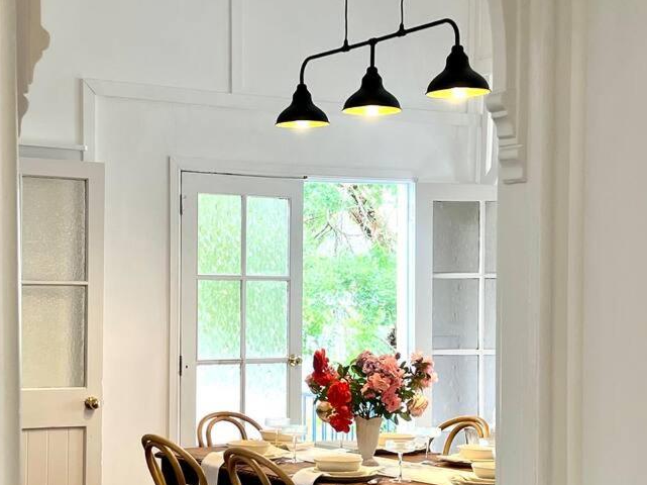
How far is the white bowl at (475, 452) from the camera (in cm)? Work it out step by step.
Opposite edges: (459, 452), (494, 452)
Actual size ≈ 14.4 cm
Size in pixels = 494 − 459 = 35 px
Focal length ≈ 1120 px
Distance = focal length × actual size / size in pixels = 1120 × 14.4 / 35 = 460.8 cm
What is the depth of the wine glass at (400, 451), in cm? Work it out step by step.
Opposite edges: (400, 438), (400, 481)
Actual size ≈ 16.3 cm
Size in pixels = 481 − 438 = 43 px
Distance = focal length × actual size / size in pixels = 1120 × 16.3 / 43 = 424.6 cm
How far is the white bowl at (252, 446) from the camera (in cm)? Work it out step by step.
Opposite edges: (231, 441), (269, 450)
Actual size ≈ 17.4 cm
Size in pixels = √((269 − 231)² + (450 − 441)²) = 39 px
Distance = focal length × actual size / size in pixels = 1120 × 17.4 / 39 = 499.7 cm
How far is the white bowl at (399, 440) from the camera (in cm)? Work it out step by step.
Opposite edges: (378, 441), (415, 441)
Actual size ≈ 15.4 cm
Size in pixels = 415 − 378 = 37 px
Distance = focal length × actual size / size in pixels = 1120 × 15.4 / 37 = 466.2 cm
